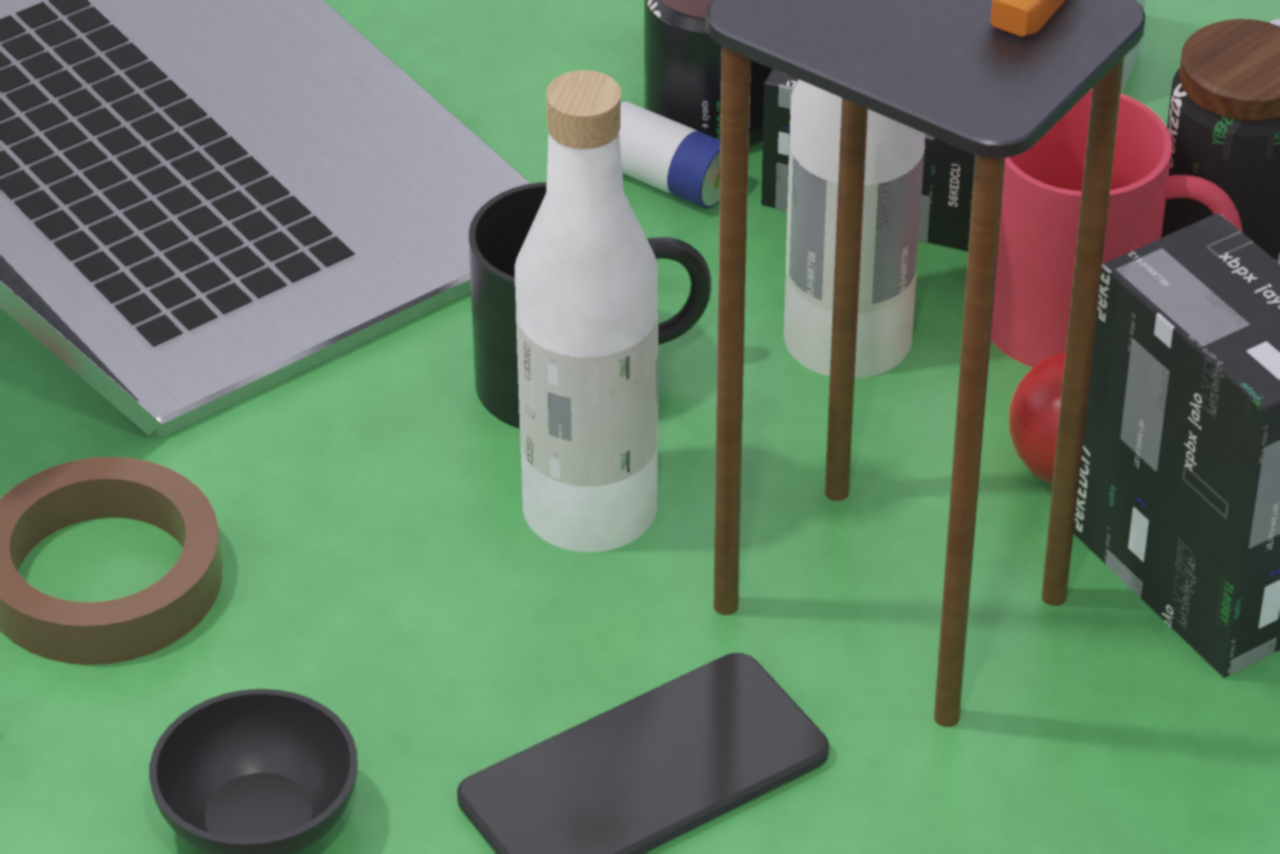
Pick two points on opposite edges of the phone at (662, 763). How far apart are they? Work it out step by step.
True size: about 14.6 cm
Edges: (490, 845), (794, 702)
Apparent size = sqrt((794 - 490)^2 + (845 - 702)^2) = 336 px
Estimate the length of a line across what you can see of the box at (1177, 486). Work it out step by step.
True size: about 17.6 cm
Edges: (1177, 231), (1177, 632)
Apparent size = 632 - 231 = 401 px
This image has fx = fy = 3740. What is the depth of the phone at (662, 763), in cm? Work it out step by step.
Depth = focal length * true size / apparent size = 3740 * 14.6 / 336 = 162.5 cm
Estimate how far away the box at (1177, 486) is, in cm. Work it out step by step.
Depth = focal length * true size / apparent size = 3740 * 17.6 / 401 = 164.1 cm
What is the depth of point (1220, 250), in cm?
155.4
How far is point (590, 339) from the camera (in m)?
1.561
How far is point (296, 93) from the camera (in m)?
1.867
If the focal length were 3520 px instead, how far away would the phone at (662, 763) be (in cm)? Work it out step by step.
Depth = focal length * true size / apparent size = 3520 * 14.6 / 336 = 153.0 cm
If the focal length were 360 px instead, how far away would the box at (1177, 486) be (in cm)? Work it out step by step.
Depth = focal length * true size / apparent size = 360 * 17.6 / 401 = 15.8 cm
